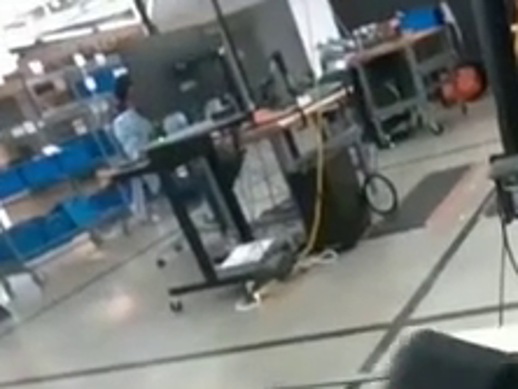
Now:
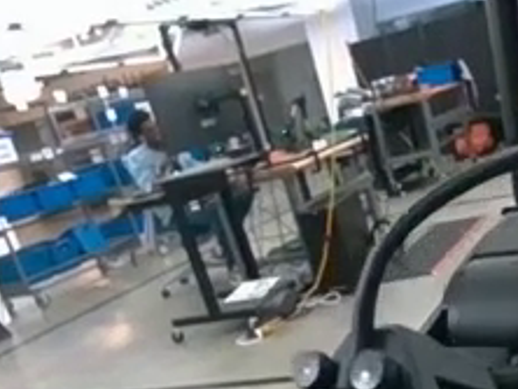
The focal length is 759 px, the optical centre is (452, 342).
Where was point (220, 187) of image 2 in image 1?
[206, 151]
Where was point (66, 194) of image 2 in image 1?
[52, 168]
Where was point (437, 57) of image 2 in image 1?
[418, 0]
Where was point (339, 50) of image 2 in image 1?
[317, 0]
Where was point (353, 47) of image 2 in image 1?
out of view
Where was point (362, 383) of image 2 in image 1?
moved
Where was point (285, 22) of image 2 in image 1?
out of view
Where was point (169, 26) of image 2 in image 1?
out of view
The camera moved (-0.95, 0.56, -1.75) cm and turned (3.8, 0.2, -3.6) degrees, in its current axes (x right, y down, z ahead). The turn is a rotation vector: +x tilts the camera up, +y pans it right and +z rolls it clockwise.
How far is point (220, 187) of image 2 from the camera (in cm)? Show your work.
In image 1: (206, 151)
Lens distortion: small
With the camera's turn undone = (206, 151) rotated by (-3.8, -0.2, 3.6) degrees = (218, 189)
Disparity in x = 218 - 220 = -2 px, too small to triangulate
Depth by eye ≈ 420.1 cm
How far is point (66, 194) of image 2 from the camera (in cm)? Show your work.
In image 1: (52, 168)
Lens distortion: small
With the camera's turn undone = (52, 168) rotated by (-3.8, -0.2, 3.6) degrees = (64, 196)
Disparity in x = 64 - 66 = -2 px, too small to triangulate
Depth by eye ≈ 565.5 cm
